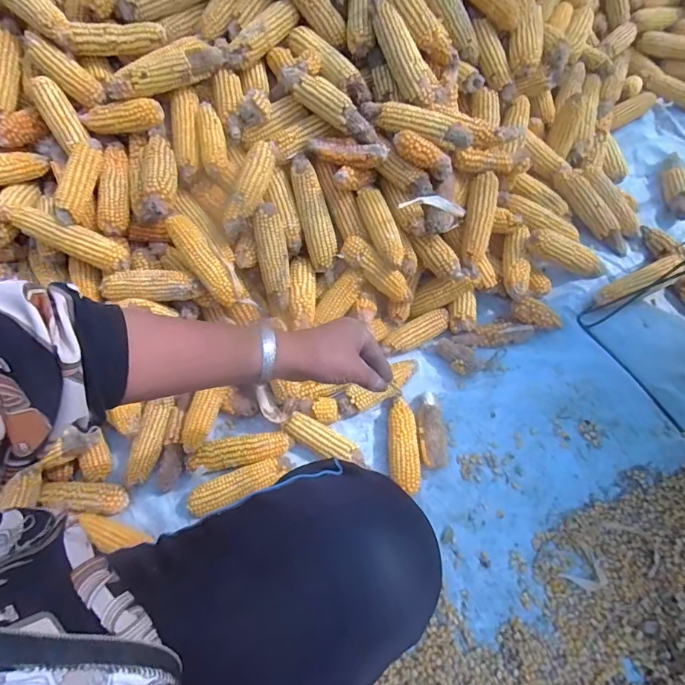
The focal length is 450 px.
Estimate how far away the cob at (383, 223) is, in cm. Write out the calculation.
Edges: (363, 187), (400, 269)
Physical size ≈ 15.4 cm
Size in the image = √((400 − 363)² + (269 − 187)²) = 90 px
Depth = focal length × physical size ÷ size in the image = 450 × 15.4 ÷ 90 = 77.0 cm
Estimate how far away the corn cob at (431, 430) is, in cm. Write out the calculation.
Edges: (427, 392), (436, 469)
Physical size ≈ 13.0 cm
Size in the image = √((436 − 427)² + (469 − 392)²) = 78 px
Depth = focal length × physical size ÷ size in the image = 450 × 13.0 ÷ 78 = 75.0 cm
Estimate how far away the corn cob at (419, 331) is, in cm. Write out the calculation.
Edges: (384, 348), (448, 315)
Physical size ≈ 13.5 cm
Size in the image = √((448 − 384)² + (348 − 315)²) = 72 px
Depth = focal length × physical size ÷ size in the image = 450 × 13.5 ÷ 72 = 84.4 cm
